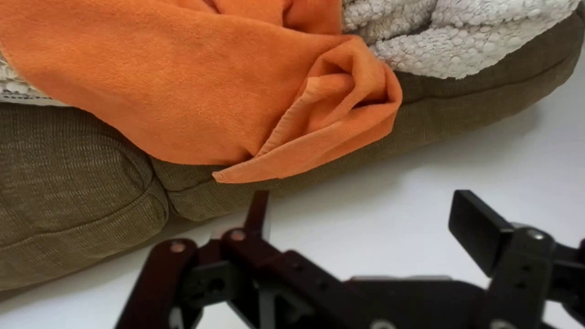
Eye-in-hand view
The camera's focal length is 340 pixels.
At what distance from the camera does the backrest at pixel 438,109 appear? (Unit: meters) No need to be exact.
Roughly 0.51 meters from the viewpoint.

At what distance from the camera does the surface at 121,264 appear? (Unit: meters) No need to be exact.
Roughly 0.59 meters from the viewpoint.

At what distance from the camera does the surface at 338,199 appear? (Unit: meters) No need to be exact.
Roughly 0.60 meters from the viewpoint.

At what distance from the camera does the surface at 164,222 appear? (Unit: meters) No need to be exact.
Roughly 0.51 meters from the viewpoint.

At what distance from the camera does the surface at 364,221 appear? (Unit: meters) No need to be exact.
Roughly 0.57 meters from the viewpoint.

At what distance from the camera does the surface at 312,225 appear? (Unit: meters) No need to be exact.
Roughly 0.59 meters from the viewpoint.

